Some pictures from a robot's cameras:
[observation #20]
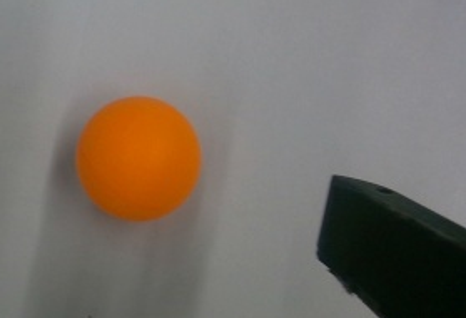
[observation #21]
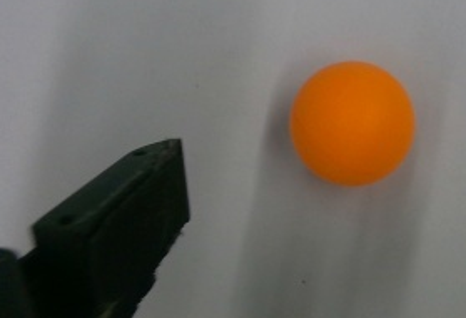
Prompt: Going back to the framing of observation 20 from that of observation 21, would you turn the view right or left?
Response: Right.

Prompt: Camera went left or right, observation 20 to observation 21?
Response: Left.

